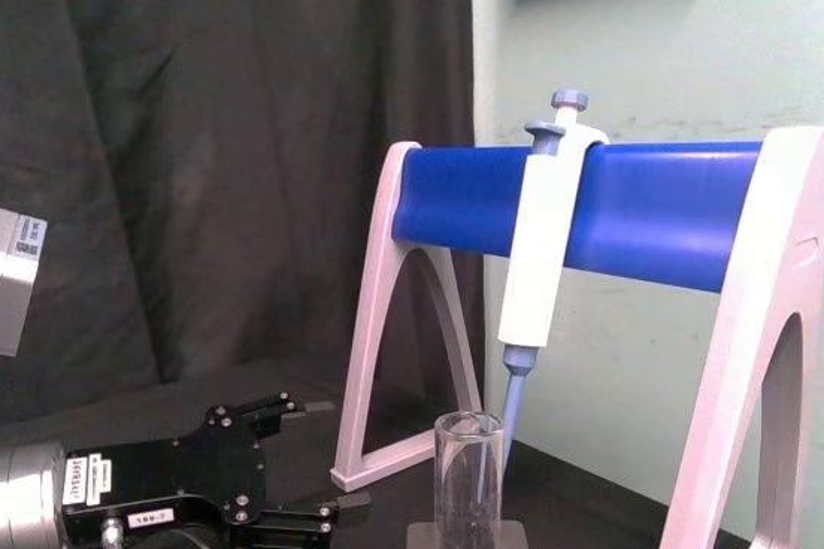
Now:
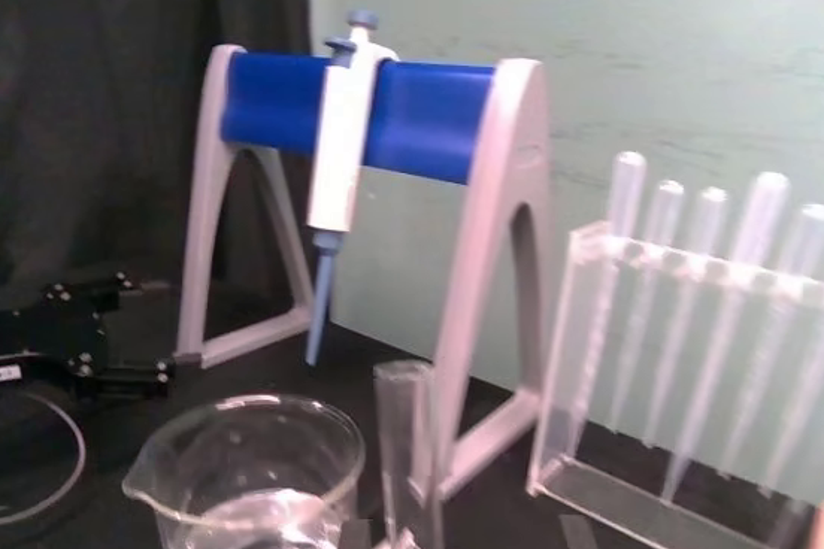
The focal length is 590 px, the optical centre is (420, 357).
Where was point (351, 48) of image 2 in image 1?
[559, 133]
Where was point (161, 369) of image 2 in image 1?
[324, 515]
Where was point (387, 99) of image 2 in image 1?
[597, 189]
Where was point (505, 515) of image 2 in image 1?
out of view
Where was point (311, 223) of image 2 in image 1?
[502, 336]
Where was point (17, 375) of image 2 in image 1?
[170, 517]
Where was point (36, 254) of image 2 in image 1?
[206, 352]
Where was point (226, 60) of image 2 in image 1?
[401, 157]
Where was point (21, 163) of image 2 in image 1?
[199, 267]
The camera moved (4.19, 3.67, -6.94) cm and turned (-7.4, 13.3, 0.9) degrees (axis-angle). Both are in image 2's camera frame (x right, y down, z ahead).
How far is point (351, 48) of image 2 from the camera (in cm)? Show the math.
Match in image 1: (559, 133)
Lens distortion: small
Corrected for the turn = (559, 133) rotated by (7.4, -13.3, -0.9) degrees = (419, 47)
Parallax in x = 419 - 351 = 68 px
Pixels from centre = 419 - 420 = -1 px
Depth = (focal length * move right - pixels from centre * move ahead) / parallax = (590 * 4.19 - (-1) * (-6.94)) / 68 = (2472.1 - 6.94) / 68 = 2465.16 / 68 = 36.3 cm
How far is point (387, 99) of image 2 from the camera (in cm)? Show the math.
Match in image 1: (597, 189)
Lens distortion: small
Corrected for the turn = (597, 189) rotated by (7.4, -13.3, -0.9) degrees = (456, 110)
Parallax in x = 456 - 387 = 69 px
Pixels from centre = 456 - 420 = 36 px
Depth = (focal length * move right - pixels from centre * move ahead) / parallax = (590 * 4.19 - 36 * (-6.94)) / 69 = (2472.1 - (-249.84)) / 69 = 2721.94 / 69 = 39.4 cm
